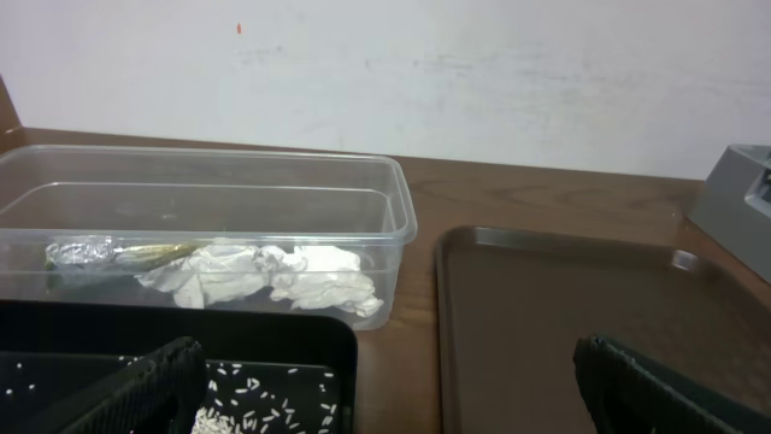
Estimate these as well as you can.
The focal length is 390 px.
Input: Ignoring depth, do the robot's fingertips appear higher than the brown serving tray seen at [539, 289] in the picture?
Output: no
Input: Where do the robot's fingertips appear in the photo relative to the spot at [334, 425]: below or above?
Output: above
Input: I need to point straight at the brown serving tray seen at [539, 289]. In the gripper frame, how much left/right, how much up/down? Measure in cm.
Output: 14.5 cm to the right and 15.5 cm down
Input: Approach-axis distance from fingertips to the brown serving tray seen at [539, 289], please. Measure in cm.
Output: 23.6 cm
